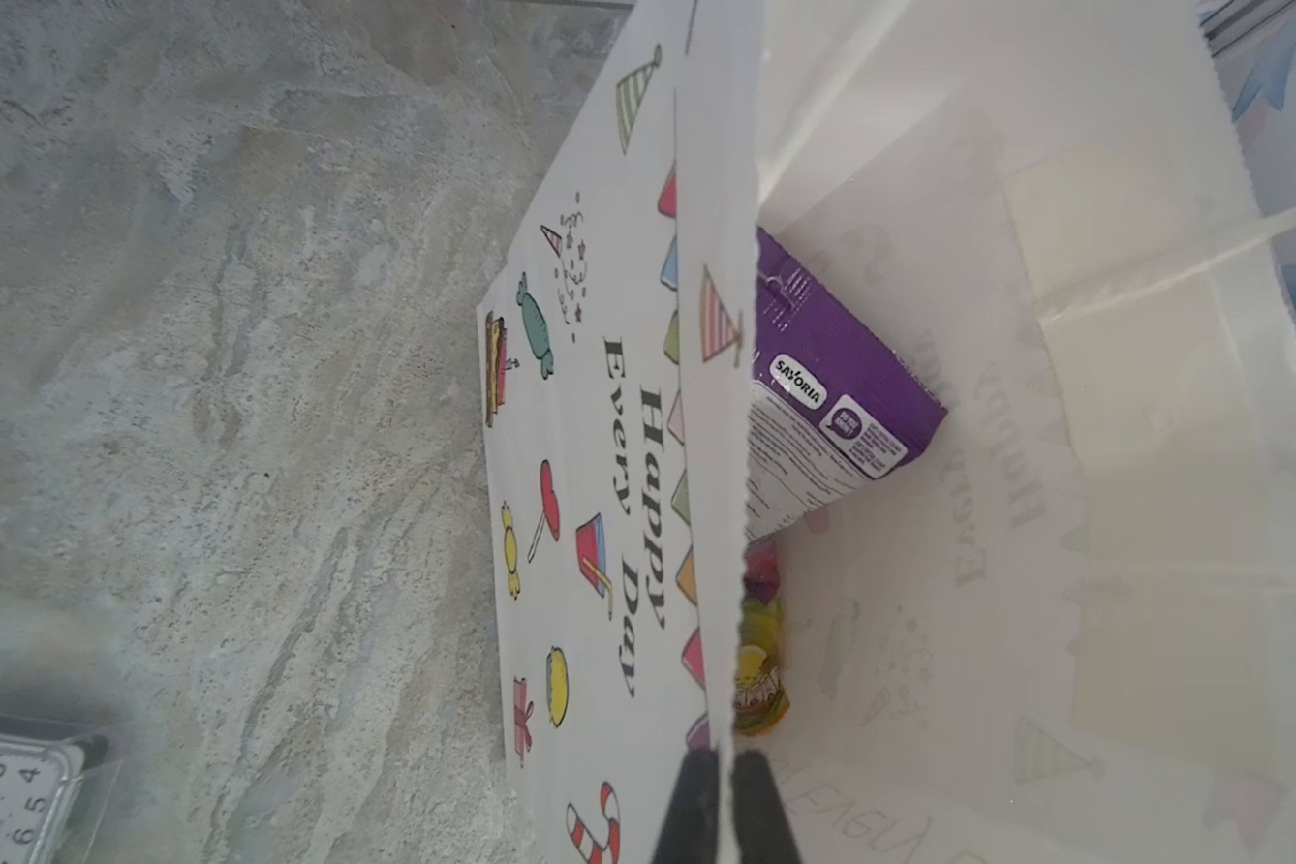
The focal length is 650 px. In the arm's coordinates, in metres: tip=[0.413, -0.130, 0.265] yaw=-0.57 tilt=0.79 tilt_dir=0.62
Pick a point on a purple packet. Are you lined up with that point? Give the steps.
Purple packet: at (843, 413)
Spot straight below the gripper: (655, 729)
Offset right in the image ≈ 0.082 m
Offset up in the image ≈ 0.083 m
Image right, in the arm's axes = (cos(yaw), sin(yaw)) = (cos(-0.57), sin(-0.57)) = (0.842, -0.540)
Image up, in the arm's axes = (-sin(yaw), cos(yaw)) = (0.540, 0.842)
Move = offset right × image right + offset up × image up = 0.082 × (0.842, -0.540) + 0.083 × (0.540, 0.842) = (0.114, 0.026) m
Goal = tip + move = (0.413, -0.130) + (0.114, 0.026) = (0.527, -0.104) m
Distance to move = √(0.114² + 0.026²) = 0.117 m
Lined up (within 0.02 m)? 0.117 ≥ 0.02, so no
